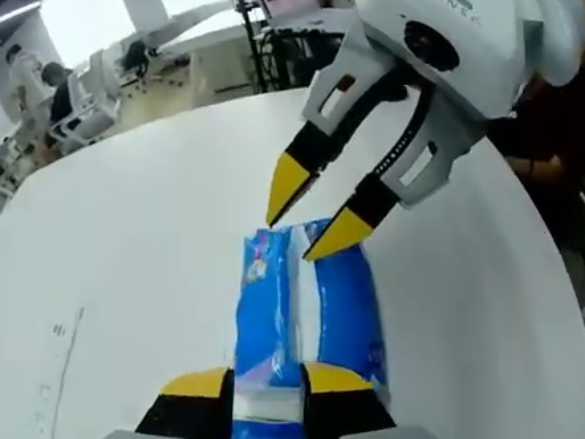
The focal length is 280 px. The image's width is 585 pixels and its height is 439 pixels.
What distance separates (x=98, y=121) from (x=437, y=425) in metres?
2.132

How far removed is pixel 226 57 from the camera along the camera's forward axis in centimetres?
215.4

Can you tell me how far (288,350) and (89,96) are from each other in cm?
237.4

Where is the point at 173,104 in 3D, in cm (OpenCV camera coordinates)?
(-123.9, -127.4, 265.4)

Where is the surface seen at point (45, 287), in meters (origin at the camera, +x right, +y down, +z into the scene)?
(-0.355, 0.091, 0.281)

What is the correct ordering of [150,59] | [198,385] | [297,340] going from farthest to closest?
[150,59] > [297,340] > [198,385]

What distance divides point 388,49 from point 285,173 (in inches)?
3.50

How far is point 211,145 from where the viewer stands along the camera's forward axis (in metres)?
0.423

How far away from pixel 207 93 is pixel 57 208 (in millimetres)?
2359

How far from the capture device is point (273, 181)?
165mm

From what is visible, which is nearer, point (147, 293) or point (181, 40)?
point (147, 293)

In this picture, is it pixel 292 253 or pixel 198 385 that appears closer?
pixel 198 385

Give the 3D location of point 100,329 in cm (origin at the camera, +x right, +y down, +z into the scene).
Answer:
(-20.4, 11.6, 23.2)

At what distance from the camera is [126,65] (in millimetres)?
3172

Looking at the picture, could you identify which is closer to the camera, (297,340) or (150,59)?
(297,340)

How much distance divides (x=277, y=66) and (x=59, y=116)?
2126 mm

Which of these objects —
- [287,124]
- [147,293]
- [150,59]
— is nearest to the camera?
[147,293]

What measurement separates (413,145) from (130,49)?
4.525m

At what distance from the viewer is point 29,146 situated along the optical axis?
2108 millimetres

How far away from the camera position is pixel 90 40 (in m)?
3.106

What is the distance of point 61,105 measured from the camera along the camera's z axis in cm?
165.5

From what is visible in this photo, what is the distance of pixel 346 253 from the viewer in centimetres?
19.7

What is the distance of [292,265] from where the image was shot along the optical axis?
0.190 metres
